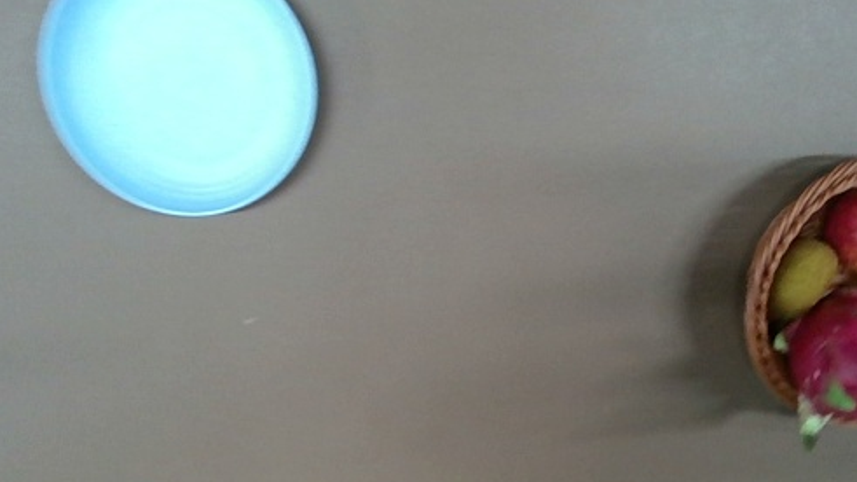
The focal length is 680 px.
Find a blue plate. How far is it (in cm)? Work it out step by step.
Position in the image: (178, 70)
Edges: (39, 77), (316, 77)
Apparent size = 316 − 39 = 277 px
True size ≈ 20.4 cm
Depth = focal length × true size ÷ apparent size = 680 × 20.4 ÷ 277 = 50.1 cm
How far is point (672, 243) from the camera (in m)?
0.602
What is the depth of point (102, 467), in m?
0.615
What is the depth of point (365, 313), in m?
0.595
